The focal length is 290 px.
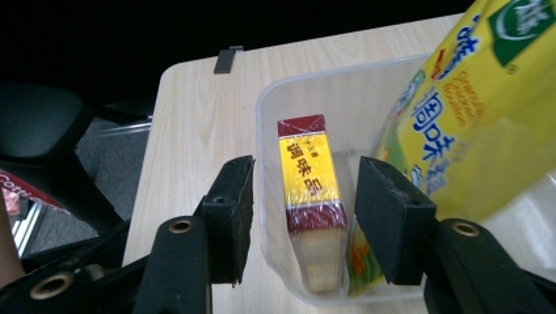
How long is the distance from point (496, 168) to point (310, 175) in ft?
0.225

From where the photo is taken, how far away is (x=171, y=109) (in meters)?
0.338

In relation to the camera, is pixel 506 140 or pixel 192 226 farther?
pixel 506 140

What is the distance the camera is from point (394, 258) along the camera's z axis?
76mm

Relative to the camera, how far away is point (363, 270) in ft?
0.535

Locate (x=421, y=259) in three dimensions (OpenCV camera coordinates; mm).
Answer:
(37, 26, 72)

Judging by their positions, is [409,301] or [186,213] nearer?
[409,301]

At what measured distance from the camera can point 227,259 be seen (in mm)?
73

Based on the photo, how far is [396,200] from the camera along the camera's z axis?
74mm

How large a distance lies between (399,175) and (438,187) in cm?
4.8

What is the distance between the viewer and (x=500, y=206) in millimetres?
106

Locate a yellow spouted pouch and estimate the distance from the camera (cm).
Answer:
(472, 98), 11.3 cm

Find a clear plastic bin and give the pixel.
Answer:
(276, 92)

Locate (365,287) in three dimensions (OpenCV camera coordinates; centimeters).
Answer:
(5.0, 7.4, 16.2)

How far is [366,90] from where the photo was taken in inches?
8.54

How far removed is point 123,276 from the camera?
62mm

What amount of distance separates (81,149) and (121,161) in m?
0.217

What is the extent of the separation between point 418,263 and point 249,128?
250mm

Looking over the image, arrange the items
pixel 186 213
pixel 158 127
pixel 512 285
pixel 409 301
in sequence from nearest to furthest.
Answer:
pixel 512 285 → pixel 409 301 → pixel 186 213 → pixel 158 127
